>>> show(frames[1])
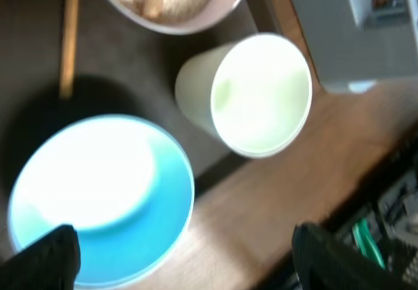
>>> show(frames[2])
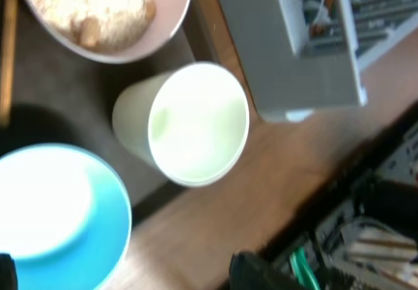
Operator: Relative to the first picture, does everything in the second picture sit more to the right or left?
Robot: left
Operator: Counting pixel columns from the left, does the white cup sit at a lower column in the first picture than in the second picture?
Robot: no
